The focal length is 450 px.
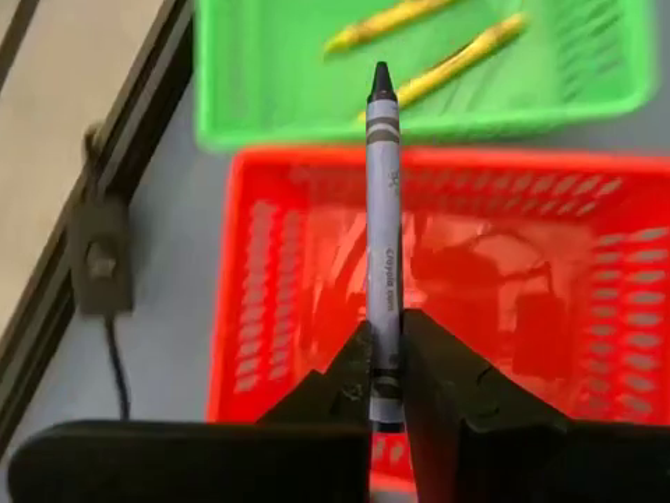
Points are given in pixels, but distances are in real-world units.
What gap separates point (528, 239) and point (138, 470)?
185 mm

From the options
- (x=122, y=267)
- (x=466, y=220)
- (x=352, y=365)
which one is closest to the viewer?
(x=352, y=365)

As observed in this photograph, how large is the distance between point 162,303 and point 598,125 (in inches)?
8.73

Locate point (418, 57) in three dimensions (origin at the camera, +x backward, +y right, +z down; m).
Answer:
(-0.208, 0.038, -0.089)

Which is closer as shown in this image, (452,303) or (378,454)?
(378,454)

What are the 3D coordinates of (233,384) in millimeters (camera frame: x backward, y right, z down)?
(-177, -40, 53)

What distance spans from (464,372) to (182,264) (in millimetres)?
190

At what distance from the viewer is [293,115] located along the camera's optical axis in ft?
0.724

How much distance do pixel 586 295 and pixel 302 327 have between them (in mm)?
123

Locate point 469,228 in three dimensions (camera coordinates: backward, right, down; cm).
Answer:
(-19.6, 5.8, -1.0)

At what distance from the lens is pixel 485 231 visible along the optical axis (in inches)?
7.69

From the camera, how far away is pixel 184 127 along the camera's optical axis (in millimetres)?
238

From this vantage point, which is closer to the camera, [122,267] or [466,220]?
[466,220]

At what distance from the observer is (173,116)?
0.240 meters

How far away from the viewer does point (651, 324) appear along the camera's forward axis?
147mm

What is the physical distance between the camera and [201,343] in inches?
9.03

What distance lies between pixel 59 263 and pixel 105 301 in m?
0.040

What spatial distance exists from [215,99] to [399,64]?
0.088 m

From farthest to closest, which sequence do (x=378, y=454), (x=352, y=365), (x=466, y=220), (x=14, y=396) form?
(x=14, y=396) → (x=466, y=220) → (x=378, y=454) → (x=352, y=365)

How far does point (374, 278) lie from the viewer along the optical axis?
0.338ft

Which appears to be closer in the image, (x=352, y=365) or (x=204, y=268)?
(x=352, y=365)

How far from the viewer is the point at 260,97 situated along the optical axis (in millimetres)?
205

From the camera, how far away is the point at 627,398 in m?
0.156
